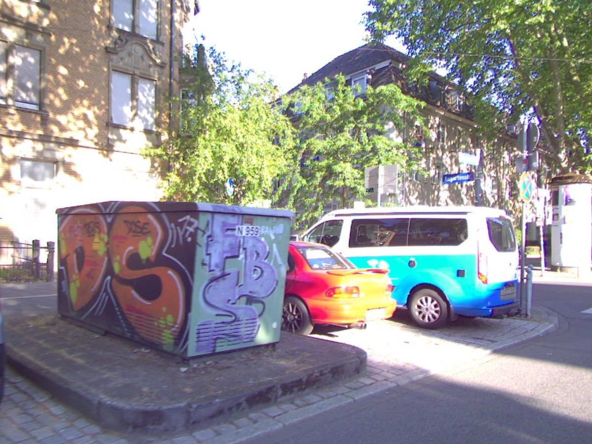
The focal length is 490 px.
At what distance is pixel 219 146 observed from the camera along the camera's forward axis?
16795 mm

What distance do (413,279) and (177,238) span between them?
548cm

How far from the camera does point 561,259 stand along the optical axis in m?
23.7

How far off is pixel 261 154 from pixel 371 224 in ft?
24.0

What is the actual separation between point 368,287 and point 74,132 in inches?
528

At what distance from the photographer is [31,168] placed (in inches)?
617

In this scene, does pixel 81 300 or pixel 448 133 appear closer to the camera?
pixel 81 300

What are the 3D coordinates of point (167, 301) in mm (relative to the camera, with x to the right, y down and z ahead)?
(-1322, 781, 4907)

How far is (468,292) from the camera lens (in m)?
8.58

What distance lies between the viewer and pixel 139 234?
5287mm

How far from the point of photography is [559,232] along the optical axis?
23.8 metres

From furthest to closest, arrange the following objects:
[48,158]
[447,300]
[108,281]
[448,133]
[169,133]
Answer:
1. [448,133]
2. [169,133]
3. [48,158]
4. [447,300]
5. [108,281]

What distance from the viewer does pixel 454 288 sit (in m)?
8.66

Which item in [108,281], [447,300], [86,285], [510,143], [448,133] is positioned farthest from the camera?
[510,143]

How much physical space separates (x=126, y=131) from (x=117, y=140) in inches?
21.9

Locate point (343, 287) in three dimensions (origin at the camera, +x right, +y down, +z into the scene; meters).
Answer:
(0.65, 0.90, 7.14)

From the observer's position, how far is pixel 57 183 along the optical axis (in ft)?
52.9

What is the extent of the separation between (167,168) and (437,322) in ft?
44.9

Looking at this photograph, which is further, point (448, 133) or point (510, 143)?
point (510, 143)

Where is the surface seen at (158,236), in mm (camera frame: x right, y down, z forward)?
(-1450, 142, 5058)

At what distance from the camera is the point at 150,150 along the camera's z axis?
16.9 m

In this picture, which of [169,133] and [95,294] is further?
[169,133]

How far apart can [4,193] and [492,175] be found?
3914 cm
